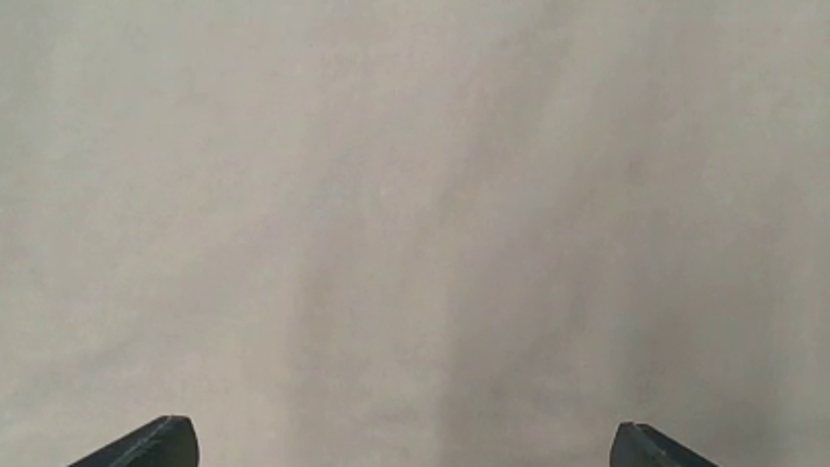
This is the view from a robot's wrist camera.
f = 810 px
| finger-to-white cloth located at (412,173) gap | 13.2 centimeters |
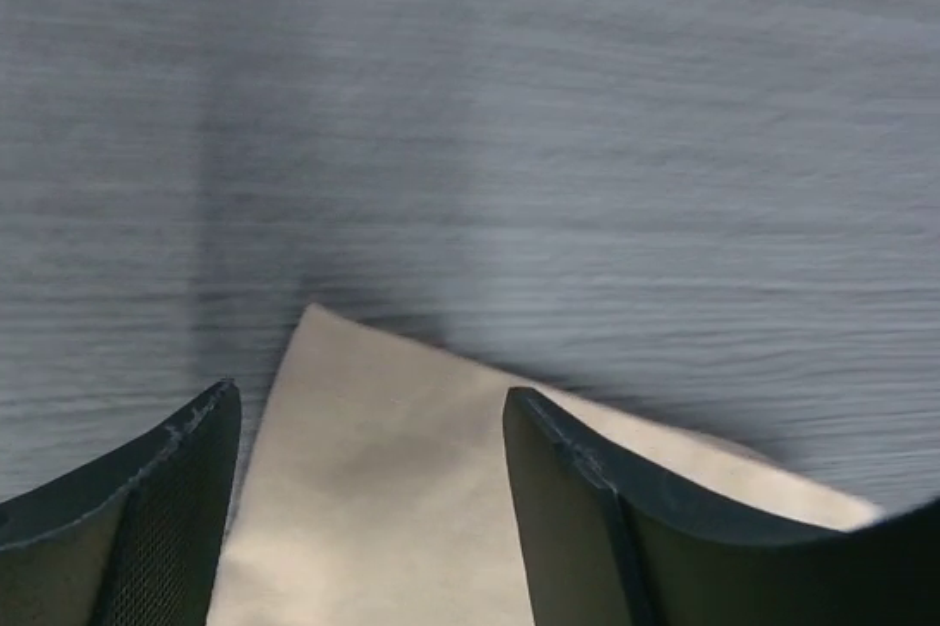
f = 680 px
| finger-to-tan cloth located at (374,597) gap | 6.3 centimeters |
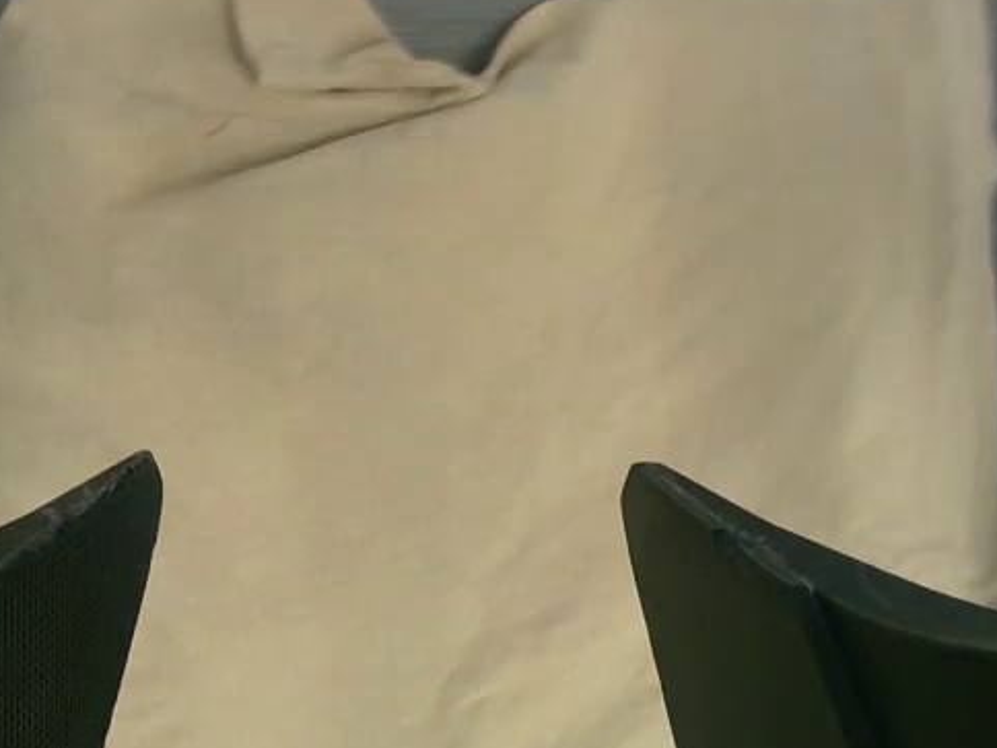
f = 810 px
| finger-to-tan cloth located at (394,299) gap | 23.6 centimeters |
